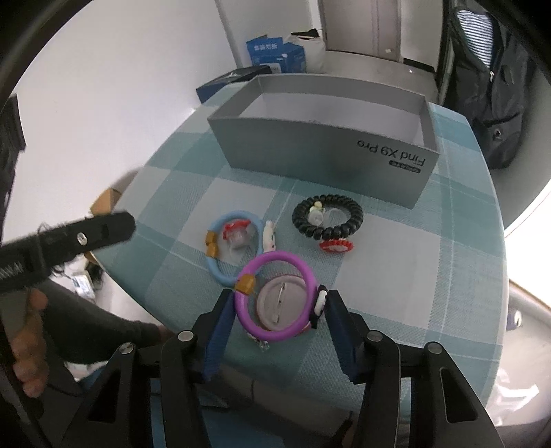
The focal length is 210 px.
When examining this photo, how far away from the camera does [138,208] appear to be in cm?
21.1

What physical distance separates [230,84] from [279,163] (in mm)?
305

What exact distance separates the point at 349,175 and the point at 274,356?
14.2 cm

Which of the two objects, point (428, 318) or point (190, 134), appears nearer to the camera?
point (428, 318)

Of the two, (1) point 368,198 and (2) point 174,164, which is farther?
(2) point 174,164

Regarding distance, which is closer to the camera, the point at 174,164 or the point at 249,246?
the point at 249,246

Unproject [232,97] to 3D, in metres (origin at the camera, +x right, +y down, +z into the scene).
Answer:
(-0.047, -0.138, 0.170)

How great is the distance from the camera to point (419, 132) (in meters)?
0.150

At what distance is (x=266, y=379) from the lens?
117mm

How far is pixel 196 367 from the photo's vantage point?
61 mm

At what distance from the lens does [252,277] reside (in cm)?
12.5

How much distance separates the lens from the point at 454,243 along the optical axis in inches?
5.14

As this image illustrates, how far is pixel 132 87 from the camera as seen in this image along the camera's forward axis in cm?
57.0

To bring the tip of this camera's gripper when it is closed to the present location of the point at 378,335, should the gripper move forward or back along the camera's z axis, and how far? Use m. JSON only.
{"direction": "back", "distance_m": 0.056}

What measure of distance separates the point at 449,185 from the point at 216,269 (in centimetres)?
22.5

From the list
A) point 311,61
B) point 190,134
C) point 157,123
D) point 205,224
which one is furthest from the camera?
point 311,61

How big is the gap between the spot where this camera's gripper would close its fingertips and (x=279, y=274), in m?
0.024

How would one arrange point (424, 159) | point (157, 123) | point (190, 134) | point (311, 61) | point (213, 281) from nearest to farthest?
point (424, 159) → point (213, 281) → point (190, 134) → point (157, 123) → point (311, 61)

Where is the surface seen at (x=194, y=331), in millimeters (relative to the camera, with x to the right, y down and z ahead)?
(-37, 39, 80)

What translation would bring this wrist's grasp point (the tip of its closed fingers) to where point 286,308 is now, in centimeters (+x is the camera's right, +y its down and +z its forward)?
(0.2, 1.0, 0.6)

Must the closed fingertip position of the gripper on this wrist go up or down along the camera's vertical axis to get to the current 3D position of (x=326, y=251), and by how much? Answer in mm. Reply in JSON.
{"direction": "up", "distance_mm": 28}

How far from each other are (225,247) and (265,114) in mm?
176

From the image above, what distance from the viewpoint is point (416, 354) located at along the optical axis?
0.063m

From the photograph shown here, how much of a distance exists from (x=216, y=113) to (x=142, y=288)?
17.3cm

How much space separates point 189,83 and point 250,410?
1318 millimetres

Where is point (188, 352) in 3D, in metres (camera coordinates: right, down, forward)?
(-0.035, 0.043, 0.067)

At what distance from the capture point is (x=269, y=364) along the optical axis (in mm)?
121
